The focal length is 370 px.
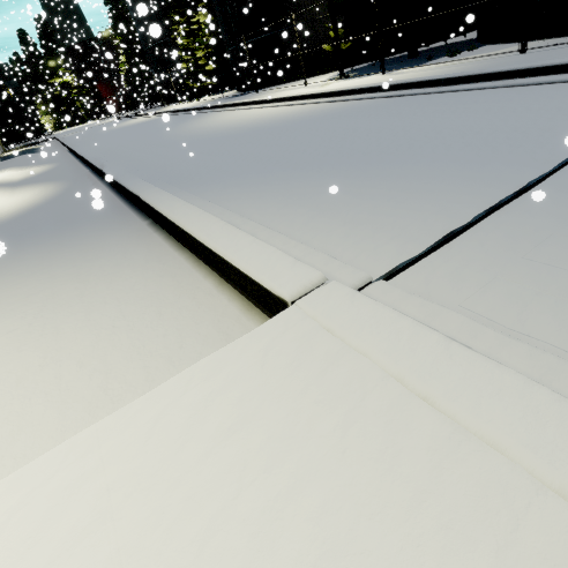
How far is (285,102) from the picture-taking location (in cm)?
1416

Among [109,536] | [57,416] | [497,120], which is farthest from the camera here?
[497,120]

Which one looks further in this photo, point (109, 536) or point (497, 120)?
point (497, 120)

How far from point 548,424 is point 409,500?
0.56 meters

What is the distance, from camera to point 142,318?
3.56 m

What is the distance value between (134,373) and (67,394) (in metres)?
0.54

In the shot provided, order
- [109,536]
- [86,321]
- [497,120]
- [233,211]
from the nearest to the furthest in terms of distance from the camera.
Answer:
[109,536], [86,321], [233,211], [497,120]

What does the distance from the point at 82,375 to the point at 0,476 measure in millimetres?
816

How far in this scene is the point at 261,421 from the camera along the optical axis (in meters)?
1.69

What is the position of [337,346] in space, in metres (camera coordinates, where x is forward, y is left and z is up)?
(1.97, -0.28, -0.32)

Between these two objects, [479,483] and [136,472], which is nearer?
[479,483]

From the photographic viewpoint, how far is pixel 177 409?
1.86 m

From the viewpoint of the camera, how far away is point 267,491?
143 centimetres

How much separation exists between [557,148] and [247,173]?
4407 millimetres

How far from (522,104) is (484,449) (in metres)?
6.67

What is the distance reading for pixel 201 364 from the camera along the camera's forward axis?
210cm

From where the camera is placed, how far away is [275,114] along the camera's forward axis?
484 inches

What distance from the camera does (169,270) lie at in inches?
171

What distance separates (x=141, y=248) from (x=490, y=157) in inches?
183

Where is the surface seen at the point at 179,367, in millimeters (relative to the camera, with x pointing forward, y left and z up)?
(2853, 799, -626)

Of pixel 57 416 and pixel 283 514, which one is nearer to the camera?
pixel 283 514

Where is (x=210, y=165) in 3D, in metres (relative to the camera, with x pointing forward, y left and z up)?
(7.81, 1.60, 2.59)

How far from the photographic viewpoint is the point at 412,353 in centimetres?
177
